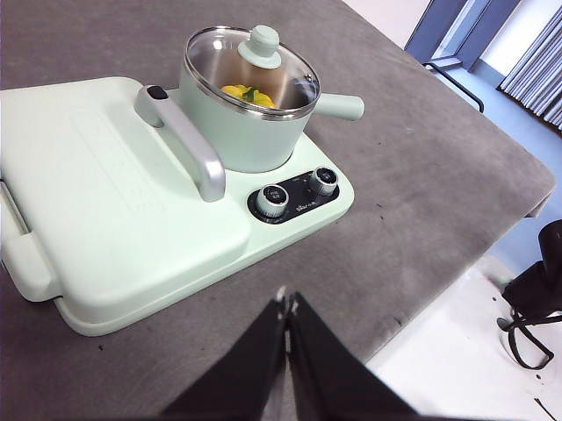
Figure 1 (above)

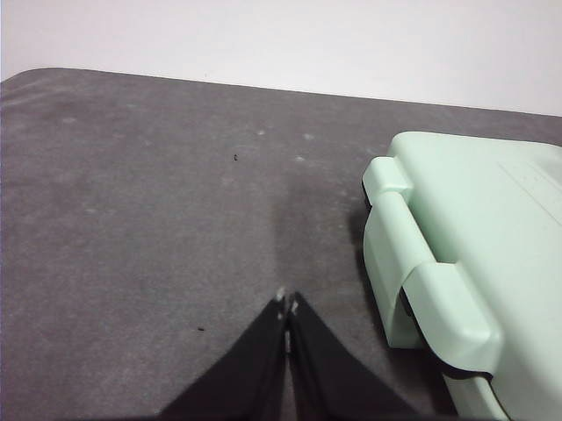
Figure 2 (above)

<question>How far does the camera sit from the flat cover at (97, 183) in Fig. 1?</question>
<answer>About 350 mm.</answer>
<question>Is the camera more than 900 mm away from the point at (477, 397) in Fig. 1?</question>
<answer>nope</answer>
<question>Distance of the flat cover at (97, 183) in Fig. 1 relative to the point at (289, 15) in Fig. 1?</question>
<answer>~731 mm</answer>
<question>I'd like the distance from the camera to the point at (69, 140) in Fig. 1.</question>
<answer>Around 370 mm.</answer>
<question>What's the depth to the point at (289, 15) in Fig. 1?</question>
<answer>About 919 mm from the camera.</answer>
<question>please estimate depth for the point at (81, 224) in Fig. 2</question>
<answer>Its depth is about 324 mm.</answer>
